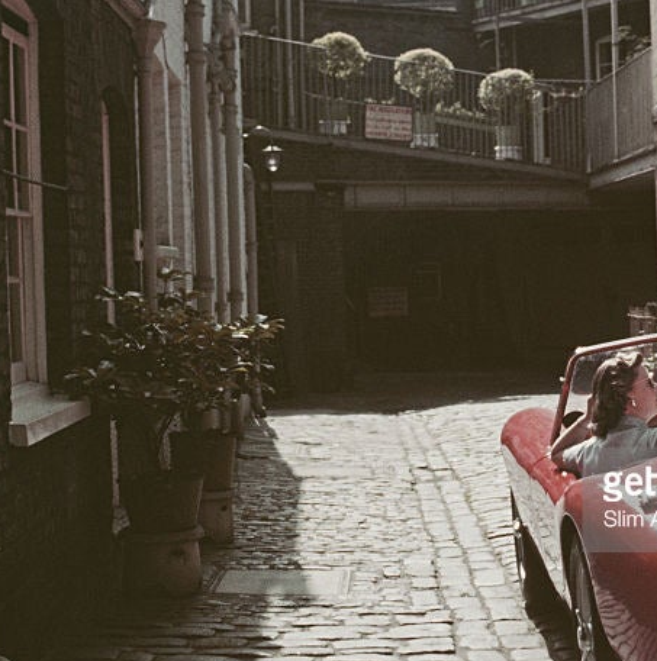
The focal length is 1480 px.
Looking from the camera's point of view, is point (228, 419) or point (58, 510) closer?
point (58, 510)

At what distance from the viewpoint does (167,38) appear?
41.8 feet

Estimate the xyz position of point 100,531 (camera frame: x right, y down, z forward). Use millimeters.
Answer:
(-1219, 1077, 8158)

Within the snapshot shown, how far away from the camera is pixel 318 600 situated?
7.48 meters

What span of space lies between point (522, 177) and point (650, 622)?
22039 millimetres

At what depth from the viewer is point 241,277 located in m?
18.5

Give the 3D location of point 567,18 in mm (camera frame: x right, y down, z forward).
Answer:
(5583, -7306, 33958)

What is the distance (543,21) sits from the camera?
3413 cm

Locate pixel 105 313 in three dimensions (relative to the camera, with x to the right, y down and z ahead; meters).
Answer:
(-1.25, -0.10, 8.45)

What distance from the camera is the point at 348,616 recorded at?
23.3 ft

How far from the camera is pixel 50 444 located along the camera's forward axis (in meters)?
7.10

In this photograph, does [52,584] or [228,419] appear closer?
[52,584]

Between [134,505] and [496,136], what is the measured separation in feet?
63.0

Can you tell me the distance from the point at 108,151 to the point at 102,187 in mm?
553

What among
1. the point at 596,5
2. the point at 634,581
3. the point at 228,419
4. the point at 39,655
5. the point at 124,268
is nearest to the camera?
the point at 634,581

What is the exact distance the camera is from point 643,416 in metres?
5.09

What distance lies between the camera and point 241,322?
8.41 meters

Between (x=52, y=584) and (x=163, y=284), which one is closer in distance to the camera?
(x=52, y=584)

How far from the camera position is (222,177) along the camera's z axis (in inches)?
681

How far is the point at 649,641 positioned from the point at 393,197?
801 inches

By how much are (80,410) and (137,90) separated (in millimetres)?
3452

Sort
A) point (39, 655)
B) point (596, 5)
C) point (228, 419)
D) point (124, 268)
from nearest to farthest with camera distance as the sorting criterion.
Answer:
point (39, 655)
point (124, 268)
point (228, 419)
point (596, 5)

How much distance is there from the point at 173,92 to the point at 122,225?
13.7 feet
